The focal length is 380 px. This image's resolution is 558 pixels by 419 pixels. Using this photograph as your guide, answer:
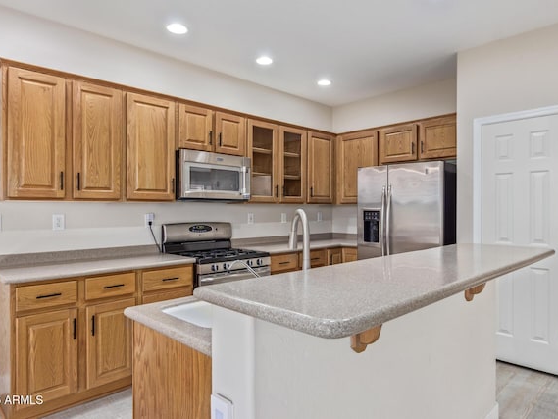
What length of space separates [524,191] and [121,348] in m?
3.35

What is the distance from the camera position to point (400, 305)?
32.4 inches

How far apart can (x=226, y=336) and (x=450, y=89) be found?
408cm

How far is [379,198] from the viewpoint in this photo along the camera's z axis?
4.07 metres

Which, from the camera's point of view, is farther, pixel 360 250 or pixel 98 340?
pixel 360 250

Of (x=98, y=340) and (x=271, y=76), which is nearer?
(x=98, y=340)

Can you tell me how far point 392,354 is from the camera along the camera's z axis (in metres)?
1.31

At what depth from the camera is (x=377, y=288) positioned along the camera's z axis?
0.96 meters

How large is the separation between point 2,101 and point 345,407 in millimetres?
2792

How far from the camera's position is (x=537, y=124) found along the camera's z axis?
3028 mm

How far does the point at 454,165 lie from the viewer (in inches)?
153

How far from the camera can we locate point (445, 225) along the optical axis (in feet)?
11.8

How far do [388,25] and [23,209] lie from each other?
310 cm

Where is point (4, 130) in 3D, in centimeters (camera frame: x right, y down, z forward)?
(-180, -51, 256)

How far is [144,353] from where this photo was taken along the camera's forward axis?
150cm

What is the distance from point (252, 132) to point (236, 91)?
0.54m

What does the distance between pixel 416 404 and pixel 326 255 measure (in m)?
3.03

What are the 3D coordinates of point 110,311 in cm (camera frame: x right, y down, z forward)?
(-118, 72, 273)

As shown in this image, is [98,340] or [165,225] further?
[165,225]

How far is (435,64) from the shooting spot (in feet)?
12.3

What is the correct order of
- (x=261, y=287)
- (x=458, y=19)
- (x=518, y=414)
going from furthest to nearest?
(x=458, y=19)
(x=518, y=414)
(x=261, y=287)

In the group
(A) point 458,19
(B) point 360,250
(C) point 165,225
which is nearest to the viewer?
(A) point 458,19

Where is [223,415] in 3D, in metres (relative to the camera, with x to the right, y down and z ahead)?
(-0.15, 0.55, 1.03)
